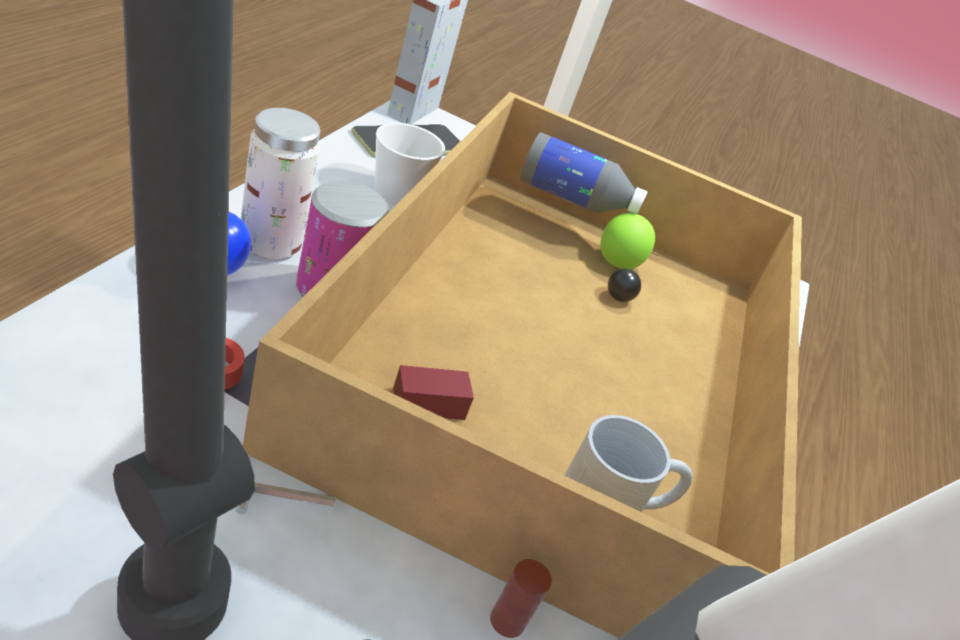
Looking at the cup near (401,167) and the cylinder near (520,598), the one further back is the cup.
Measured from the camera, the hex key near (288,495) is 619 mm away.
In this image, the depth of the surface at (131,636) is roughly 504 mm.
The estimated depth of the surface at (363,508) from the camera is 629 mm.
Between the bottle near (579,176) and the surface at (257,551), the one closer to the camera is the surface at (257,551).
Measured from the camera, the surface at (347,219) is 736 mm away.
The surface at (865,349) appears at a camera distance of 2303 mm.
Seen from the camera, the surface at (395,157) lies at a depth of 938 mm.
